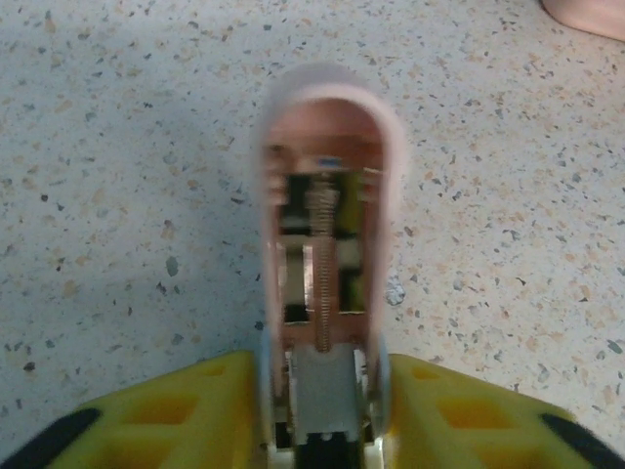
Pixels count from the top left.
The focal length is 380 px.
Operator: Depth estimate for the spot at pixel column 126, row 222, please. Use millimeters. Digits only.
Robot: 108
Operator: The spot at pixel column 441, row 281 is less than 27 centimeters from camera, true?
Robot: Yes.
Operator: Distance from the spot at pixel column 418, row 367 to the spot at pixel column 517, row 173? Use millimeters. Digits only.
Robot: 87
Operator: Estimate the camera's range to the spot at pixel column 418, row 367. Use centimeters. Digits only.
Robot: 8.0
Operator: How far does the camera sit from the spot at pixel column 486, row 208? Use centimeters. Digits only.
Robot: 12.6
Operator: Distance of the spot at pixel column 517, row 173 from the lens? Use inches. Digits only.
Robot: 5.2
